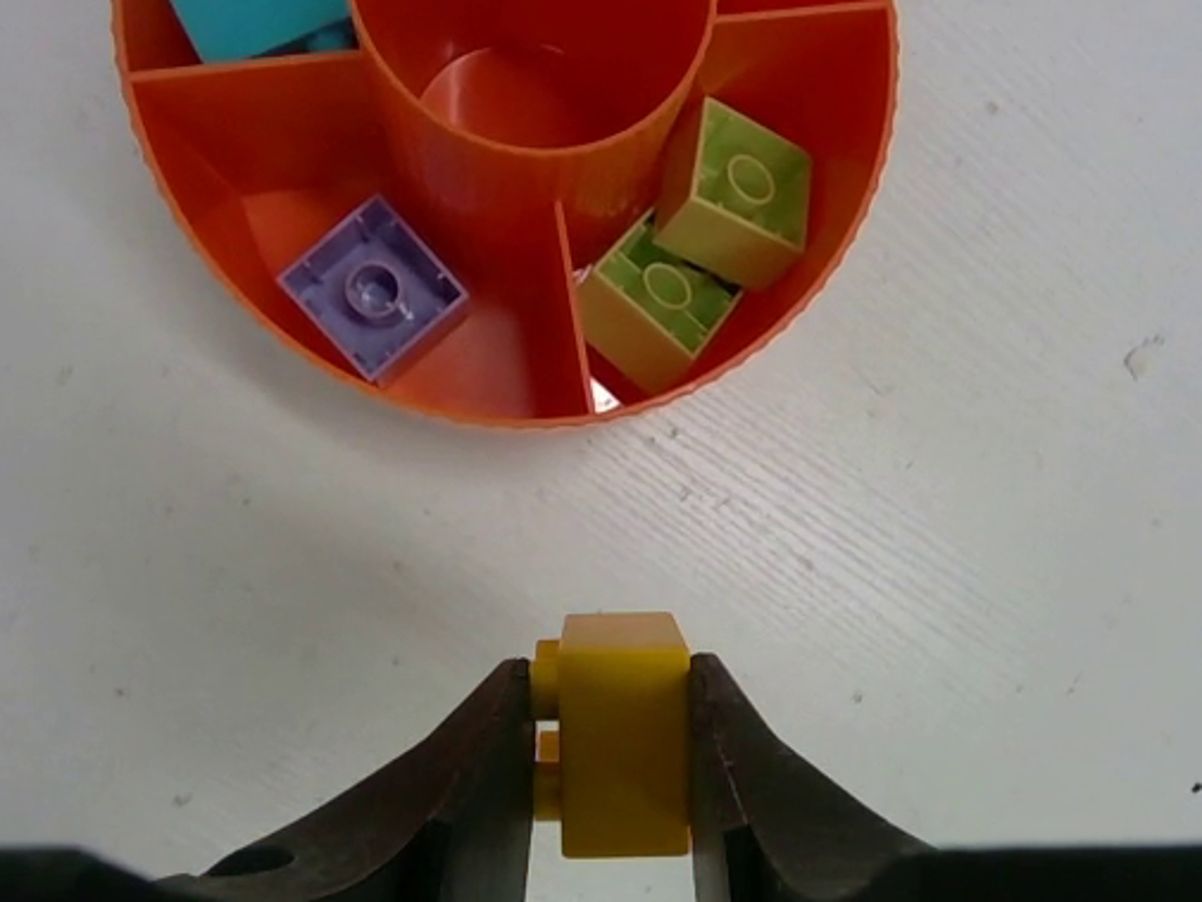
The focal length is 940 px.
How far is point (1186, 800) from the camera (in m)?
0.32
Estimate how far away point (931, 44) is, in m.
0.29
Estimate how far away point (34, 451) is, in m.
0.25
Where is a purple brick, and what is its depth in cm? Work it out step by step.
Position in the image: (374, 289)
Endpoints: (328, 334), (426, 248)
Apparent size = sqrt((426 - 328)^2 + (334 - 248)^2) = 130 px
Actual size ≈ 3.1 cm
Depth = focal length * actual size / apparent size = 940 * 3.1 / 130 = 22.4 cm
